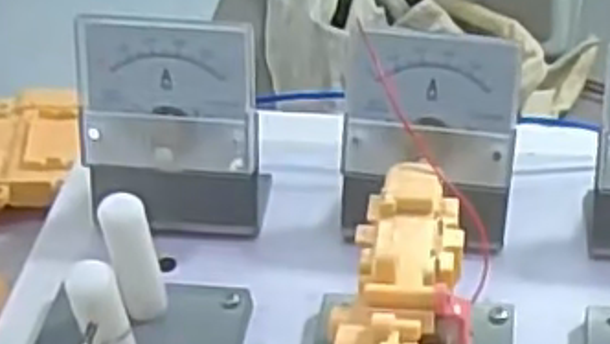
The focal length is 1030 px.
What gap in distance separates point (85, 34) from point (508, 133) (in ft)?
0.521

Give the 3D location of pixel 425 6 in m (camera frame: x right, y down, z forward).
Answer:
(0.067, -0.091, 0.571)

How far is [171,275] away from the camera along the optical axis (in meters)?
0.399

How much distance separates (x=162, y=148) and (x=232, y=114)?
0.095 feet

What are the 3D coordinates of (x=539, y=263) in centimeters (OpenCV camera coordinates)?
(9.1, 3.5, 39.0)

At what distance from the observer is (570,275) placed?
38.6cm

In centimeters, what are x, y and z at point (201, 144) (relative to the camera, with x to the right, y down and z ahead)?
(-3.8, -1.0, 40.1)

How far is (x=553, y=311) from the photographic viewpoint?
0.372 m

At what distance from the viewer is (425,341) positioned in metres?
0.270

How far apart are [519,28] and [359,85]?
19.5 centimetres

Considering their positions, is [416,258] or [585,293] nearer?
[416,258]

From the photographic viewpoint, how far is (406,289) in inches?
10.96

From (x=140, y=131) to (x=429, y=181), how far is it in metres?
0.134

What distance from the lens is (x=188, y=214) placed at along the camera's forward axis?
1.393 ft

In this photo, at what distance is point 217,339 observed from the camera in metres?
0.370

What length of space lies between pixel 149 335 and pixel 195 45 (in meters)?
0.107

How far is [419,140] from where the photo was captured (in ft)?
1.269

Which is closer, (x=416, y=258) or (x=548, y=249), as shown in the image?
(x=416, y=258)

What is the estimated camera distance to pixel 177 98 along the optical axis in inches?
15.64

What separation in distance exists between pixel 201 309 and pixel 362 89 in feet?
0.330
